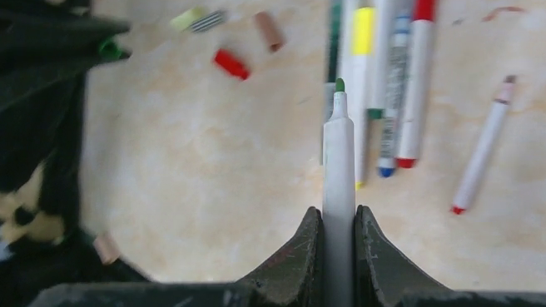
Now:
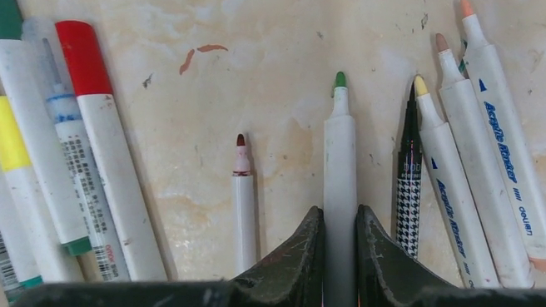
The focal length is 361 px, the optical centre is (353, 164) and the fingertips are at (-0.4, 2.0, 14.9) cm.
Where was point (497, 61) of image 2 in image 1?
out of view
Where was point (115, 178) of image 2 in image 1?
[417, 78]
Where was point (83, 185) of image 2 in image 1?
[397, 76]
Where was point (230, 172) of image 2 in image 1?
[491, 99]
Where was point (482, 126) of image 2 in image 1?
out of view
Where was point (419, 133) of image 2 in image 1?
out of view
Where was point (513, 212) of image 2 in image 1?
out of view
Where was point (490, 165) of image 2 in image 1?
out of view
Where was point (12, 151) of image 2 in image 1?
[363, 43]
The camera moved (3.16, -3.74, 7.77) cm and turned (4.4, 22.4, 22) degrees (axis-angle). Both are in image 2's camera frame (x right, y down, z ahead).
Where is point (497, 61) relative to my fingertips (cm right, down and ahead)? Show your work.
In image 1: out of view, so can't triangulate
Estimated depth ≈ 13.5 cm
Right of the camera = (x - centre x) × depth / focal length = (497 - 353) × 13.5 / 361 = 5.4 cm
Down from the camera = (y - centre y) × depth / focal length = (61 - 164) × 13.5 / 361 = -3.9 cm
From the fingertips = (right, down, depth) - fingertips = (5.4, -3.9, 13.5) - (-0.4, 2.0, 14.9) = (5.8, -5.9, -1.4) cm
Would closing now pinch that exact spot? no
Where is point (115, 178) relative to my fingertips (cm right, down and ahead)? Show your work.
In image 1: (417, 78)
Lens distortion: small
With the camera's turn undone = (417, 78) rotated by (-4.4, -22.4, -22) degrees = (245, 114)
Shift in x = 245 - 115 = 130 px
Pixels from centre = 245 - 353 = -108 px
Depth = (focal length × move right - pixels from centre × move ahead) / shift = (361 × 3.16 - (-108) × 7.77) / 130 = (1140.76 - (-839.16)) / 130 = 1979.92 / 130 = 15.2 cm
Right of the camera = (x - centre x) × depth / focal length = (115 - 353) × 15.2 / 361 = -10.0 cm
Down from the camera = (y - centre y) × depth / focal length = (178 - 164) × 15.2 / 361 = 0.6 cm
From the fingertips = (right, down, depth) - fingertips = (-10.0, 0.6, 15.2) - (-0.4, 2.0, 14.9) = (-9.6, -1.4, 0.3) cm
Would closing now pinch that exact spot? no
